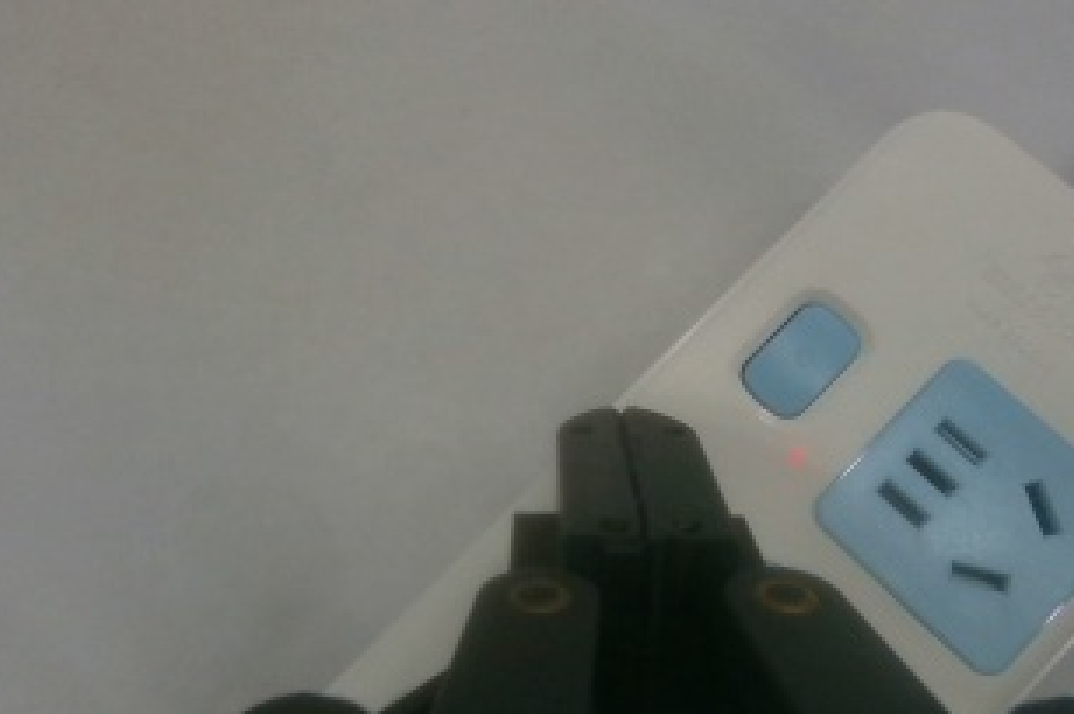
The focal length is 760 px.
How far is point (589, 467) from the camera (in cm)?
8.8
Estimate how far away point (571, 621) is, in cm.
6.8
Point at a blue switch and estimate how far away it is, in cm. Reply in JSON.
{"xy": [802, 358], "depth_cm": 11.6}
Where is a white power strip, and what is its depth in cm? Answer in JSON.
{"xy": [1072, 316], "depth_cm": 11.4}
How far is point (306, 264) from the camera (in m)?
0.156
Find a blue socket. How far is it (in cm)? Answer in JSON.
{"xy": [974, 509], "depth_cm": 10.9}
